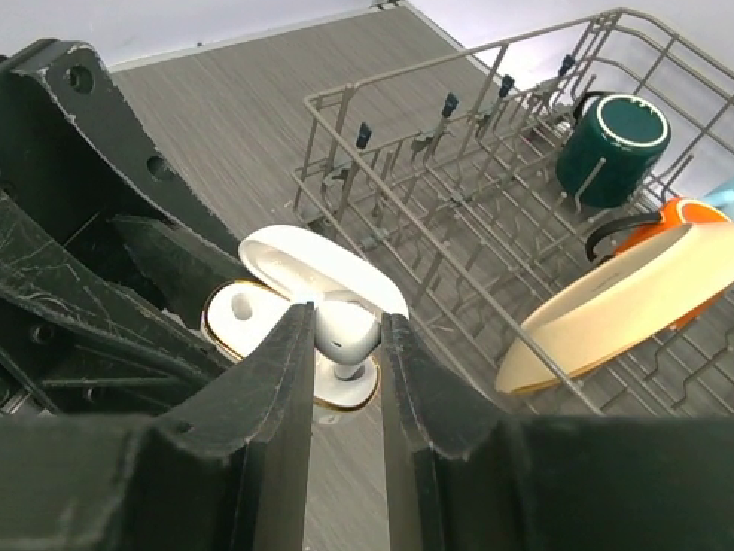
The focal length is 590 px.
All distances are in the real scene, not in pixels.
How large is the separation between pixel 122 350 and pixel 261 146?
18.12 inches

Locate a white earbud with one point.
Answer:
(344, 332)

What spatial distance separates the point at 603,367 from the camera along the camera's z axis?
20.10 inches

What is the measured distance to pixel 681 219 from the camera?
0.470 metres

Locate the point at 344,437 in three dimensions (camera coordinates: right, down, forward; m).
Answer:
(-0.017, 0.120, 0.436)

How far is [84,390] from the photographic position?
180 millimetres

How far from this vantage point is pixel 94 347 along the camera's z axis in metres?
0.170

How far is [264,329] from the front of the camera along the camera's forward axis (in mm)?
163

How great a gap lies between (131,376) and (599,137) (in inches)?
19.61

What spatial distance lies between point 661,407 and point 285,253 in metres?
0.441

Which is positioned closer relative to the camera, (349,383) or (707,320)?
(349,383)

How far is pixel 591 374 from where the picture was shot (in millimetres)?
491

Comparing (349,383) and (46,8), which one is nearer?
(349,383)

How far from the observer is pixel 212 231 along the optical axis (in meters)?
0.176

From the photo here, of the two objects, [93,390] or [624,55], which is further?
[624,55]

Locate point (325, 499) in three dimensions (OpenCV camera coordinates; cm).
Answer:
(-2.9, 15.5, 40.6)

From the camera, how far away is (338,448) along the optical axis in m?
0.430

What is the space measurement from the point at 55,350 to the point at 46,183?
0.164 feet
